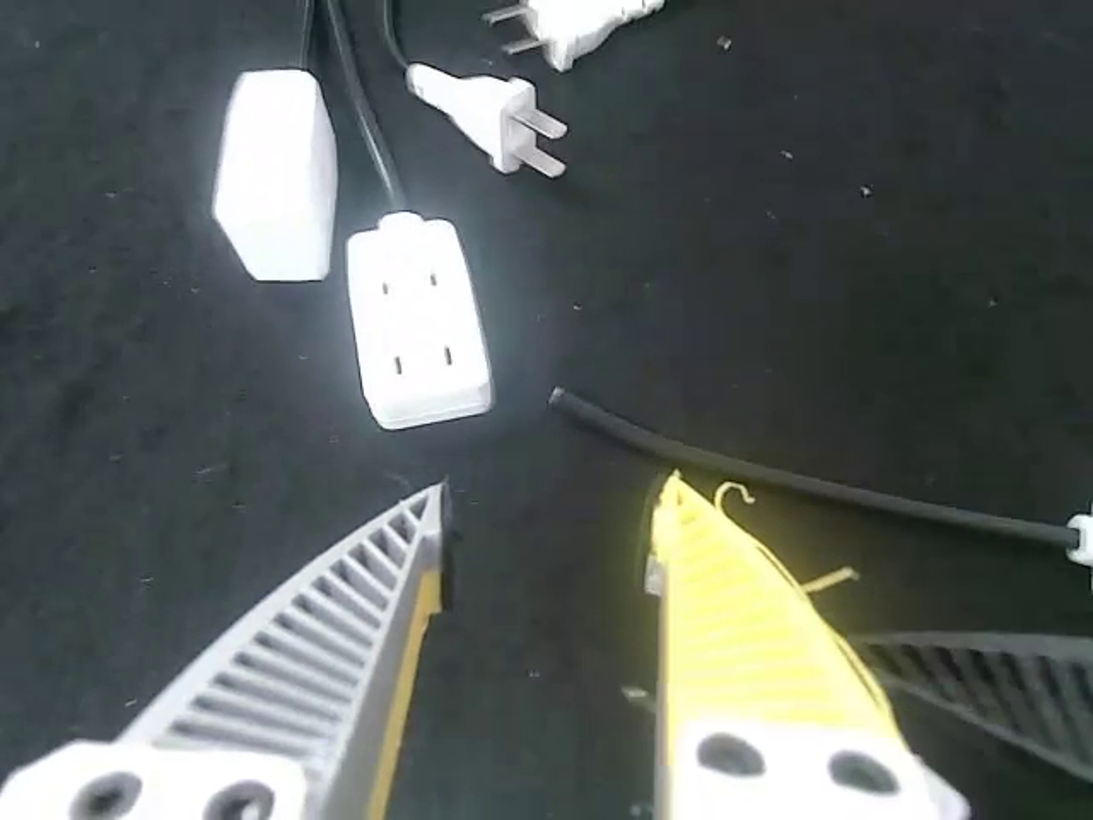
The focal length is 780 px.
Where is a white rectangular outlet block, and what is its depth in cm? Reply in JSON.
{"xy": [422, 357], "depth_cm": 18.1}
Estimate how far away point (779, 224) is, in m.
0.218
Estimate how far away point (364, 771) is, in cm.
8.5
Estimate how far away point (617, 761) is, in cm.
17.5
